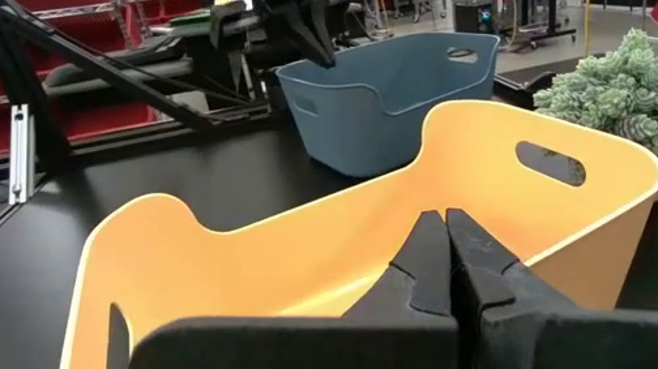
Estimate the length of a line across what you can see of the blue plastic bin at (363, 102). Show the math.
Real size ≈ 25.0 cm
Edges: (298, 128), (493, 79)
Size in the image = √((493 - 298)² + (128 - 79)²) = 201 px
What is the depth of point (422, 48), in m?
0.688
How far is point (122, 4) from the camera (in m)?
2.072
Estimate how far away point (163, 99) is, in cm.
66.8
